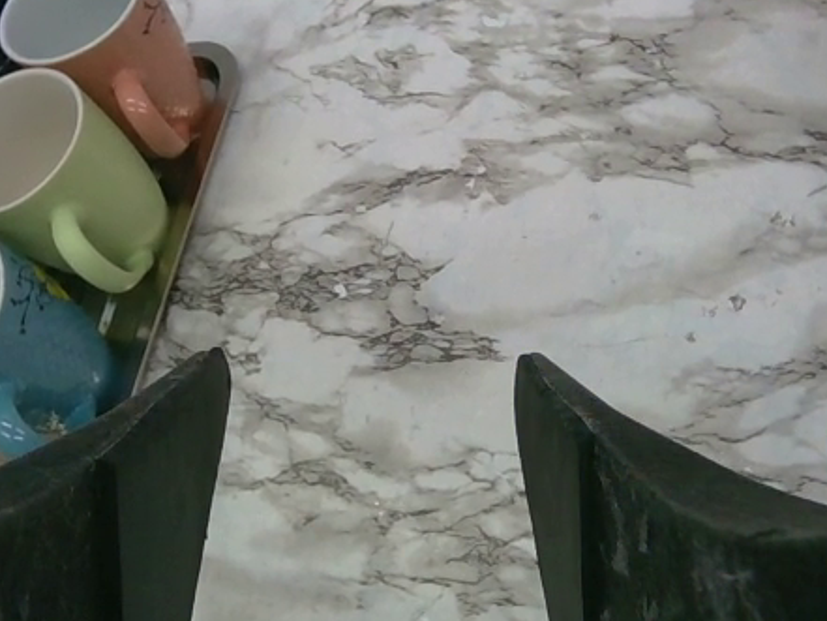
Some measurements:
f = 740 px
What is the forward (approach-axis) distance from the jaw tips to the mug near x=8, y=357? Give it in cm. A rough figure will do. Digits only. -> 9
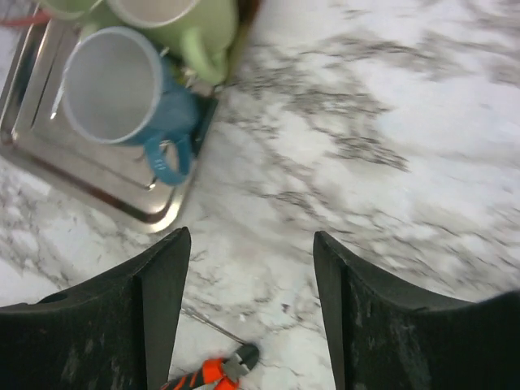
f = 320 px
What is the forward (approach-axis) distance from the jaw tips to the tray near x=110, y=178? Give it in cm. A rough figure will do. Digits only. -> 16
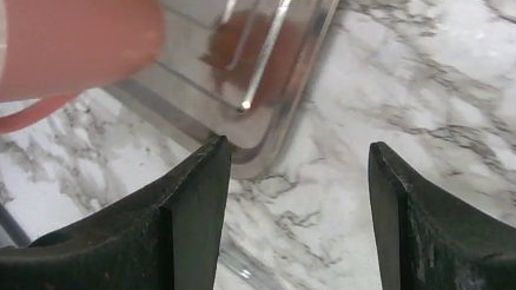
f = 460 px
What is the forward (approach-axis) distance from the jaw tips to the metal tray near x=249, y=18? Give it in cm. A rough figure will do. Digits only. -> 17
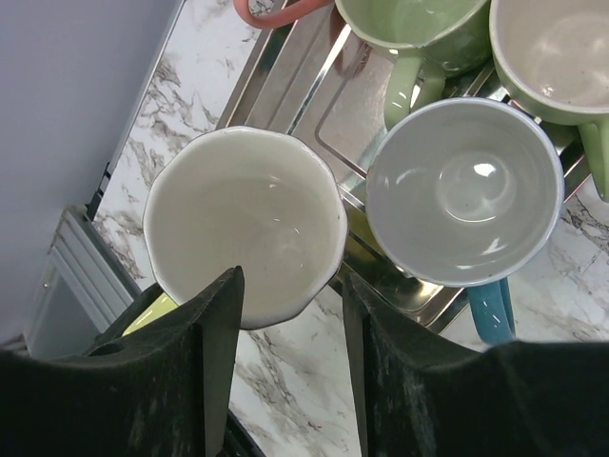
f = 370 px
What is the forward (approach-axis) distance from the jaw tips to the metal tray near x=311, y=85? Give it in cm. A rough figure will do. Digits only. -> 21
